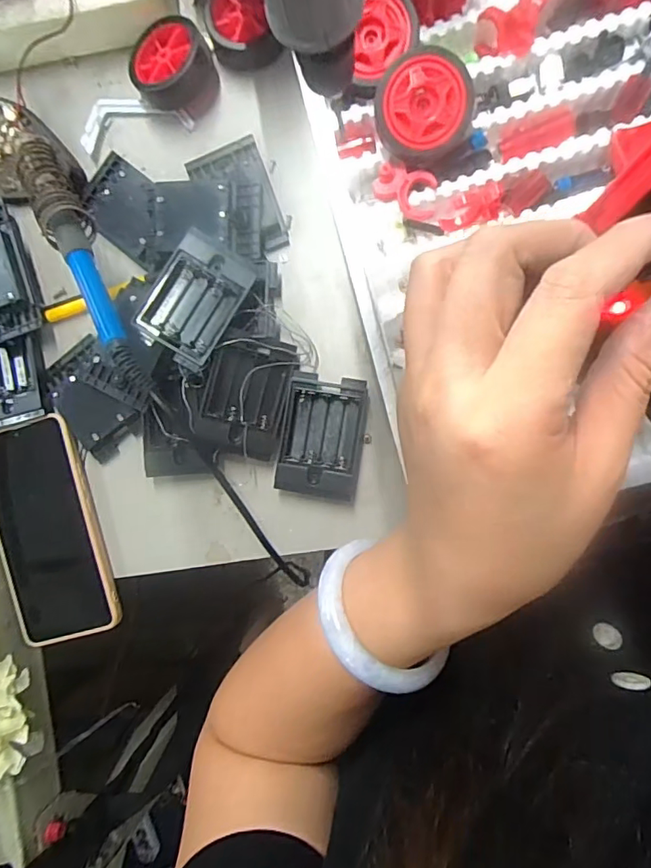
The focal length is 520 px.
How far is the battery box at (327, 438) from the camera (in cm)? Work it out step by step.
Edges: (343, 378), (323, 500)
Physical span ~ 8.6 cm
Apparent span = sqrt((343 - 323)**2 + (500 - 378)**2) = 124 px
Distance = focal length * physical span / apparent span = 520 * 8.6 / 124 = 36.1 cm
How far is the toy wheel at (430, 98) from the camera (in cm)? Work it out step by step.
Edges: (425, 45), (425, 166)
Physical span ~ 7.3 cm
Apparent span = 166 - 45 = 121 px
Distance = focal length * physical span / apparent span = 520 * 7.3 / 121 = 31.4 cm
